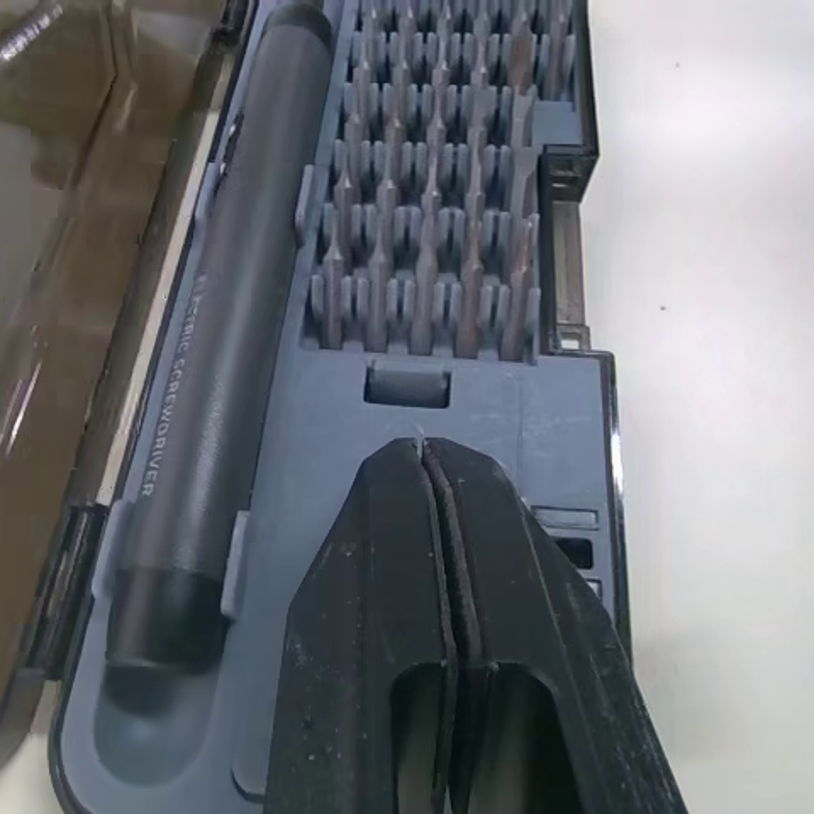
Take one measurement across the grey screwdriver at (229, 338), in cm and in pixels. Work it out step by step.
Physical size: about 1.8 cm
Edge pixels: (175, 328), (277, 347)
Size in pixels = sqrt((277 - 175)^2 + (347 - 328)^2) = 104 px
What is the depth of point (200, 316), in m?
0.11
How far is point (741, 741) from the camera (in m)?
0.10
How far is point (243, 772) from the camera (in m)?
0.09
